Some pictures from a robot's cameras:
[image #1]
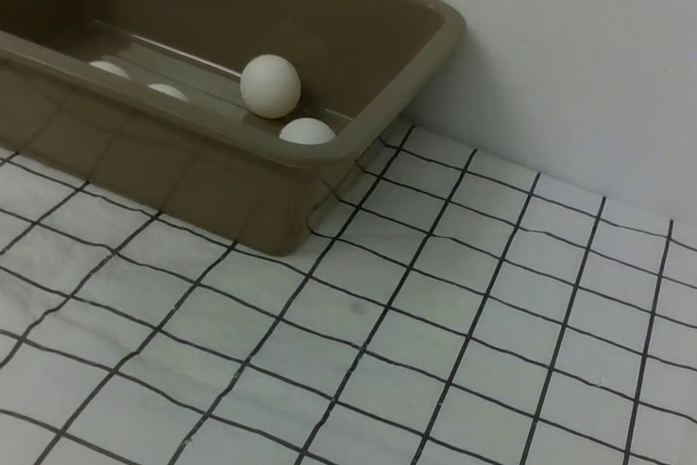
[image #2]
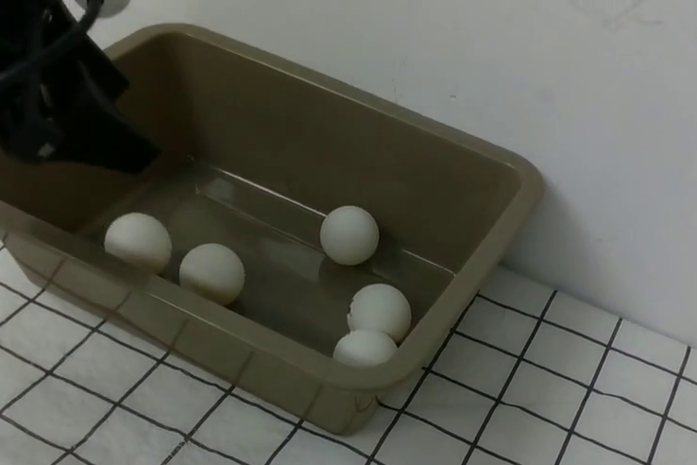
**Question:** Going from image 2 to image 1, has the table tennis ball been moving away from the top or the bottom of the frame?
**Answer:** The bottom

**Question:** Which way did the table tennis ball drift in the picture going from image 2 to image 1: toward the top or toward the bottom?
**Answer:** Toward the top

